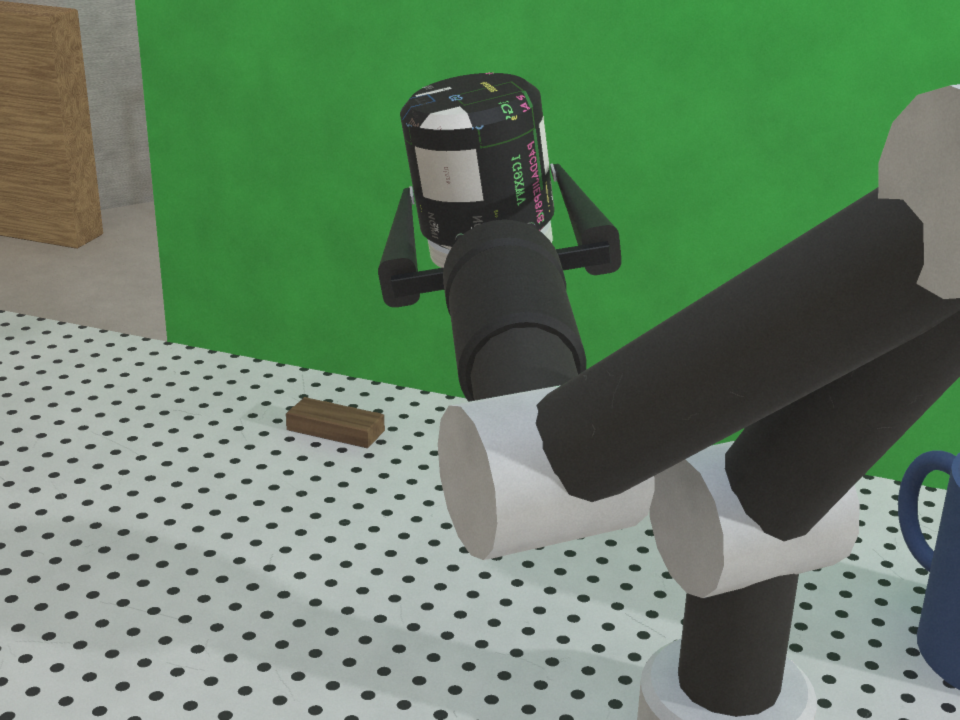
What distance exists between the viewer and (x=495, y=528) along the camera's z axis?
456mm

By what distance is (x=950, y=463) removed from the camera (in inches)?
25.35

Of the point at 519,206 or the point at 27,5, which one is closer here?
the point at 519,206

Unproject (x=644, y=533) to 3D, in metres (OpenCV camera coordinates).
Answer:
(0.092, 0.097, 0.733)

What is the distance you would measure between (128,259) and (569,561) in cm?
236.1

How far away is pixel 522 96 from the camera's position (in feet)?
2.33

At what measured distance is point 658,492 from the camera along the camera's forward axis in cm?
53.5

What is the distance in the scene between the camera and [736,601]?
20.64 inches

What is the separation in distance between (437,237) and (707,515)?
0.29 metres

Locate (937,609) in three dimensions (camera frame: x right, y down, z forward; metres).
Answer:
(0.218, 0.119, 0.623)

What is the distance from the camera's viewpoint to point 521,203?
0.72 meters

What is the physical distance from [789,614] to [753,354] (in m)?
0.18

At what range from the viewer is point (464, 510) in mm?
484

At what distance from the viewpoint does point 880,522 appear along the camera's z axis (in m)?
0.75

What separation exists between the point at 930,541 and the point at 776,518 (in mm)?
284

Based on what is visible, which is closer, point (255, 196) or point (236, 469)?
point (236, 469)

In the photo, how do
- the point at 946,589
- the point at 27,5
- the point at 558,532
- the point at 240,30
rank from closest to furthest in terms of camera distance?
the point at 558,532, the point at 946,589, the point at 240,30, the point at 27,5

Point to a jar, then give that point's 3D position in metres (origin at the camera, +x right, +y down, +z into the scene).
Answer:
(477, 156), at (-0.001, -0.109, 0.704)
